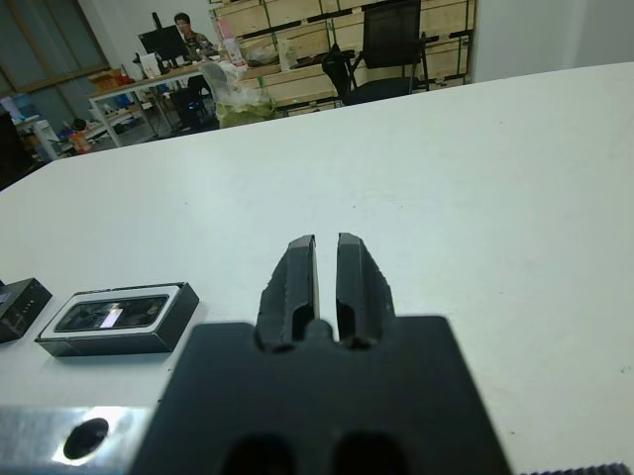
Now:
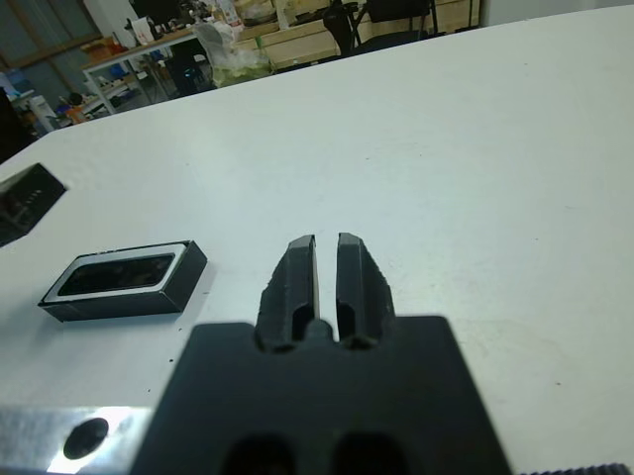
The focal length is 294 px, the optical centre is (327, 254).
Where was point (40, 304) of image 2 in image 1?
[36, 340]
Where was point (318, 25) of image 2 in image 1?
[317, 69]
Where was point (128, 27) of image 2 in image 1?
[136, 61]
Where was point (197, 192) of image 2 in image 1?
[194, 231]
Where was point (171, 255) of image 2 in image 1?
[165, 297]
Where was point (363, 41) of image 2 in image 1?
[358, 84]
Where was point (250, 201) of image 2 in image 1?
[243, 242]
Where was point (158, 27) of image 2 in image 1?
[165, 62]
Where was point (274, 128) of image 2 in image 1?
[271, 171]
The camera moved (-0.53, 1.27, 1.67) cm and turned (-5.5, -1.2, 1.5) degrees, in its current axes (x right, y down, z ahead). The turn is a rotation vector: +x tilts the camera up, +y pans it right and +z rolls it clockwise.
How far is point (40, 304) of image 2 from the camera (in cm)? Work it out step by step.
Match in image 1: (36, 340)
Lens distortion: too large to triangulate
Depth ≈ 20.3 cm
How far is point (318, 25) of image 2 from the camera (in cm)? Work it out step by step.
Match in image 1: (317, 69)
Lens distortion: small
With the camera's turn undone = (317, 69) rotated by (5.5, 1.2, -1.5) degrees = (317, 27)
Disparity in y = 27 - 25 = 2 px, too small to triangulate
Depth ≈ 222.2 cm
